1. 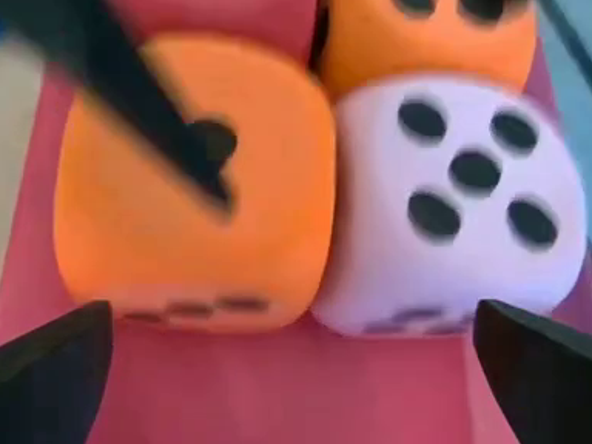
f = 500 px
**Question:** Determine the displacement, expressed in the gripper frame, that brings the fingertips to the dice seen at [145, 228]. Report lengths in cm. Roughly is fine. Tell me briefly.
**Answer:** 4 cm left, 1 cm up and 3 cm forward.

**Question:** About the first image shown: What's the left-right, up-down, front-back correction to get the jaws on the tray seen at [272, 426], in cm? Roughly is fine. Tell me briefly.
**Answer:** 0 cm left, 8 cm down and 6 cm forward in the hand's frame.

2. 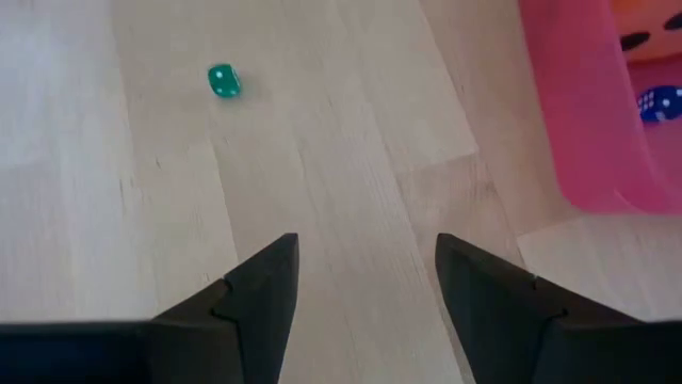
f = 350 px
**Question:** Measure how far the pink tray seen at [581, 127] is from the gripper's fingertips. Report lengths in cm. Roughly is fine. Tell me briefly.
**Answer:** 12 cm, roughly.

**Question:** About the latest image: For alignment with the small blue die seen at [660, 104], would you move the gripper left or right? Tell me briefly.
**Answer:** Easy: right.

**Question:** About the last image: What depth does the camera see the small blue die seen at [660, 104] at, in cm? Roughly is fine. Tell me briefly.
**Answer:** About 17 cm from the camera.

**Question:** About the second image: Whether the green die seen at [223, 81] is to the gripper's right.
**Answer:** No

